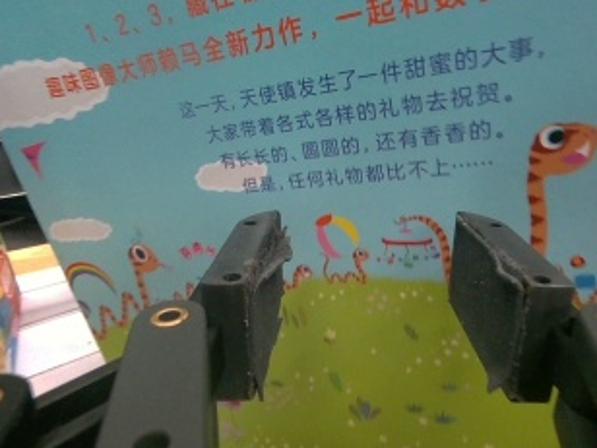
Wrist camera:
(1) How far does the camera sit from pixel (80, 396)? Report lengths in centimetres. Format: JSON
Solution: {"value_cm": 6.5}
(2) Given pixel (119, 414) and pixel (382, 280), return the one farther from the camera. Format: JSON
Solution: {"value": "pixel (382, 280)"}
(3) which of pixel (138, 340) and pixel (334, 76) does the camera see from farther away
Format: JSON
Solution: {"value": "pixel (334, 76)"}
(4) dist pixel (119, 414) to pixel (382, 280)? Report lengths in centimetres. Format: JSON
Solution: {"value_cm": 11.3}
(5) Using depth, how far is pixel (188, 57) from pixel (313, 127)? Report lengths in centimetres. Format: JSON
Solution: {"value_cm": 5.2}
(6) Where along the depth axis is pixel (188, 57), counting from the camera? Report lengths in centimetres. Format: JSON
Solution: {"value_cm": 15.3}
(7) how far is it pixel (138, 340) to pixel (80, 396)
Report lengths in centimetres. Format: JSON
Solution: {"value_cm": 1.2}
